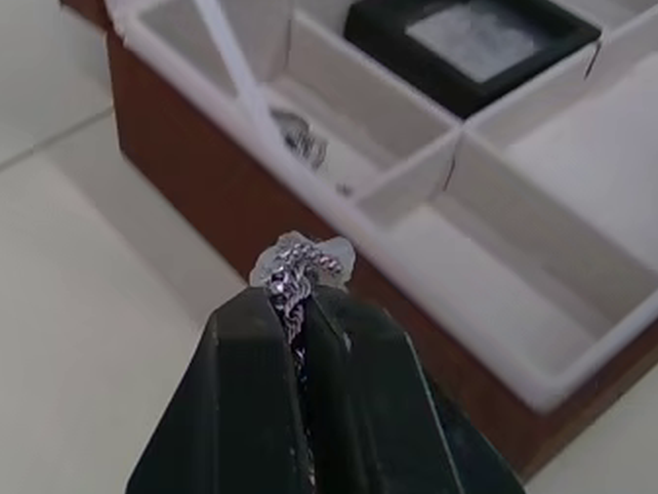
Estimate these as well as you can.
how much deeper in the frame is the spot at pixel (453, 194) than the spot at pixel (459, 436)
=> 206 millimeters.
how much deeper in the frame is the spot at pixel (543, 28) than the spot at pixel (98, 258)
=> 68 millimeters.
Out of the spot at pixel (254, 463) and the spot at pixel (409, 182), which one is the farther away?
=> The spot at pixel (409, 182).
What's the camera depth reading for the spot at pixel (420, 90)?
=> 296 millimeters.
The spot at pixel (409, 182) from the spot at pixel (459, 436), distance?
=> 196 millimeters.
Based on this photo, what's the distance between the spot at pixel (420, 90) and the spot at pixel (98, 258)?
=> 135 millimeters.
